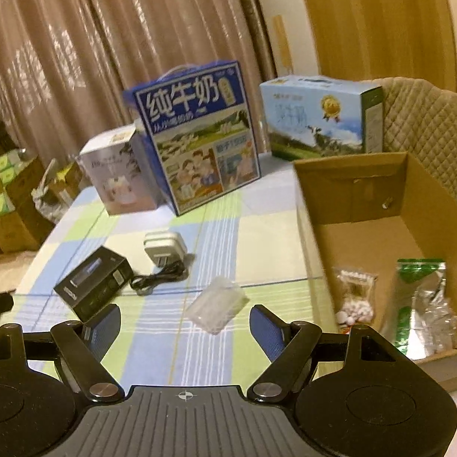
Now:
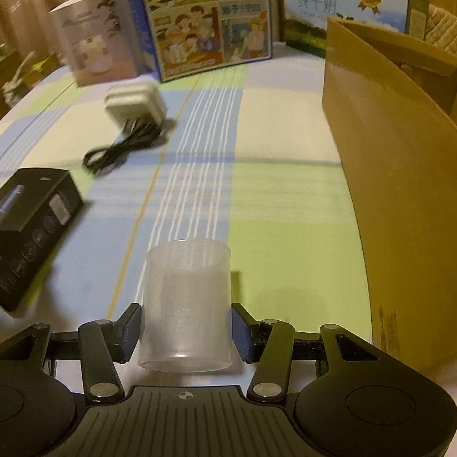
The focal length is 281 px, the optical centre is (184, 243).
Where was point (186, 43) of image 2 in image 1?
[192, 182]
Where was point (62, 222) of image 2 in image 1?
hidden
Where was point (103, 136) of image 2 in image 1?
[141, 267]
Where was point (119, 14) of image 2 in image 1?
[137, 159]
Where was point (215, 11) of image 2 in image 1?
[211, 151]
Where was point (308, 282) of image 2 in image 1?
hidden
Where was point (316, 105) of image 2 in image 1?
[294, 224]
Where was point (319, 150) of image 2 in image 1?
[292, 268]
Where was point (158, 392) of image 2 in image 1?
on the gripper
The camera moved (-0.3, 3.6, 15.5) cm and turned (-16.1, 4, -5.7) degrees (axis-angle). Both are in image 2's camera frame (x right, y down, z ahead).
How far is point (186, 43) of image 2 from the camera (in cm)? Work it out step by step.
In image 1: (192, 182)
Lens distortion: too large to triangulate
Depth by eye: about 36.0 cm
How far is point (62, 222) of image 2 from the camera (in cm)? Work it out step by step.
In image 1: hidden, so can't triangulate
Depth by eye: about 23.4 cm
